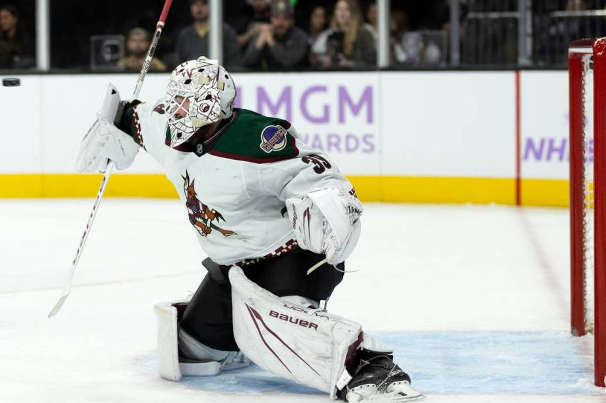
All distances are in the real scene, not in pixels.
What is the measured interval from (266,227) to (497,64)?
882 centimetres

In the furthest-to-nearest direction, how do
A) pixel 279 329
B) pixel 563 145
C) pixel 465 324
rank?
pixel 563 145 > pixel 465 324 > pixel 279 329

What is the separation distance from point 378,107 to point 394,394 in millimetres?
9231

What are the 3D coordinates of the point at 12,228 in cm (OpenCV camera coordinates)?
(-157, 14, 1273)

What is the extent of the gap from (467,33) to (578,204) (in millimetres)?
7836

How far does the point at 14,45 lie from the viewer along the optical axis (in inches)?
638

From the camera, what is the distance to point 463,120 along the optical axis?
1466 cm

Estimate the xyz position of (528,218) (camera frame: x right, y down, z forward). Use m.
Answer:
(1.28, 0.10, 13.36)

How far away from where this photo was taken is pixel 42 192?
52.1 feet

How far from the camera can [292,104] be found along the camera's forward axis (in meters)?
15.1

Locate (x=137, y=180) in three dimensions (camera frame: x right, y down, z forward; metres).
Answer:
(-1.10, -0.14, 15.73)

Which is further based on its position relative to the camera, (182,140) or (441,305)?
(441,305)

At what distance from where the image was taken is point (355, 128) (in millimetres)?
14937

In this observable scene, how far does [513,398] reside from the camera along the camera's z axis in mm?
5798

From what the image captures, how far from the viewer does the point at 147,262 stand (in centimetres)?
1045

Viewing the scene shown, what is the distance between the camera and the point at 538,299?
341 inches

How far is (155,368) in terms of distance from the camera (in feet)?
21.3

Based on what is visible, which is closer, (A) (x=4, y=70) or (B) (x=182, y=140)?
(B) (x=182, y=140)

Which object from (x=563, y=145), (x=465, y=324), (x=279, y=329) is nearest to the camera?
(x=279, y=329)

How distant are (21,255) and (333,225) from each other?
18.6 feet

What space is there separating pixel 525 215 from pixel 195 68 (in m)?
7.96

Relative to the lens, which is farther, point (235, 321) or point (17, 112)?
point (17, 112)

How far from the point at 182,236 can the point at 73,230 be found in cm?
80
